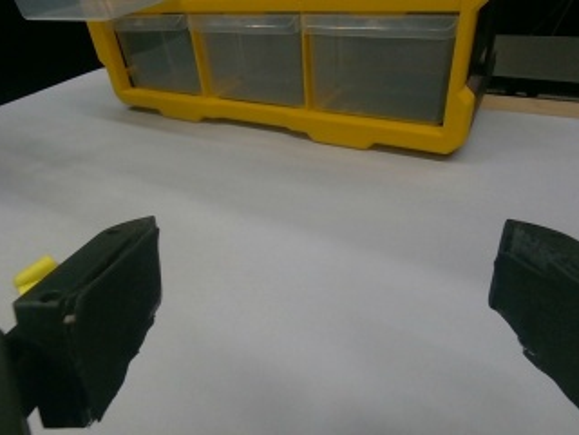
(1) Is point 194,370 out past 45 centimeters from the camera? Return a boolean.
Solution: false
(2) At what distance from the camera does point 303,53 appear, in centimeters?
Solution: 32.9
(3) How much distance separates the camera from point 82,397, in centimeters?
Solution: 6.4
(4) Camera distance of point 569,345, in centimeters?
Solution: 7.3
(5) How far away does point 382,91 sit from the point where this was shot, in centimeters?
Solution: 31.8
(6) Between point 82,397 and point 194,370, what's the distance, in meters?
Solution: 0.130
